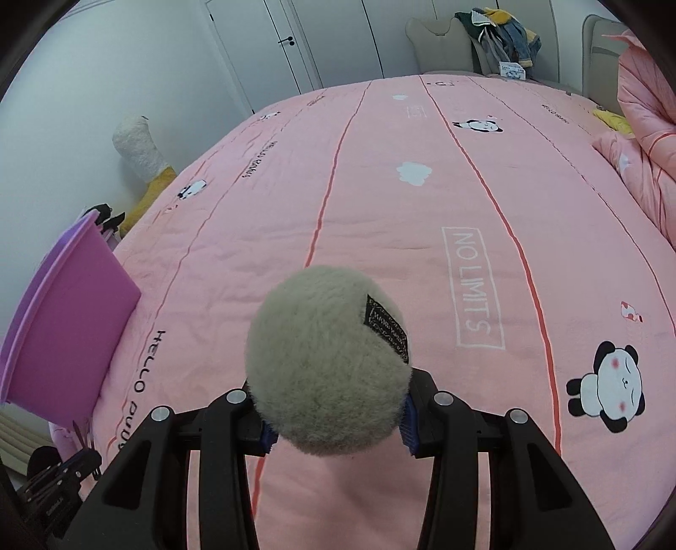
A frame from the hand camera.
I'd like the distance from the camera to point <292, 95>. A rough figure will do. -> I'd say 2266 mm.
the depth at point <312, 466>? A rough figure will do. -> It's about 174 mm away.
Let me know whether point <311, 110> is farther from the camera than 500 mm. Yes or no? -> Yes.
Point <227, 130> and point <402, 408>: which is further from the camera? -> I think point <227, 130>.
